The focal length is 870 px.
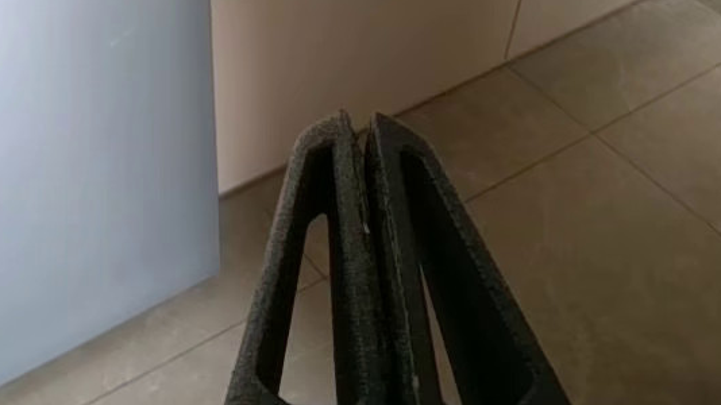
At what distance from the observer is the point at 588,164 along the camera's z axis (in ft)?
4.963

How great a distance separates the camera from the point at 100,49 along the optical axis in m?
0.877

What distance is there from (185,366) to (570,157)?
738 mm

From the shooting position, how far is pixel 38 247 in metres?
1.003

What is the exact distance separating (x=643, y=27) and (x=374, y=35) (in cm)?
73.1

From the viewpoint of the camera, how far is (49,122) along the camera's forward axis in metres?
0.895

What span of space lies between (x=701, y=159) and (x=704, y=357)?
0.398m

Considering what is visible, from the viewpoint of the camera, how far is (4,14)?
0.781 m

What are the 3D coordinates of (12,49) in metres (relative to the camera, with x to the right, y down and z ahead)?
(-0.332, -0.148, 0.812)

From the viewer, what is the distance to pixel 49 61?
844mm

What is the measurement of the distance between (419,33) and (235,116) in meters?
0.328

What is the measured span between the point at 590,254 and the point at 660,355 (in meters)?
0.188

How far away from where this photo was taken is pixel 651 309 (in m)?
1.326

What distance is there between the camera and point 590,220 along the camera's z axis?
56.29 inches

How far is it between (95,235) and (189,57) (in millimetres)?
256

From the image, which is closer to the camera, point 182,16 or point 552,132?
point 182,16

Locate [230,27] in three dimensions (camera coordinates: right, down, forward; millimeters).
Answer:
(-165, -223, 1095)

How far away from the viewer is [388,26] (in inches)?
50.65

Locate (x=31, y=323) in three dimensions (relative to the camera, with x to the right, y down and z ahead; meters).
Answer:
(-0.412, 0.150, 1.080)

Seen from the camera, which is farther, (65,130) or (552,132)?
(552,132)
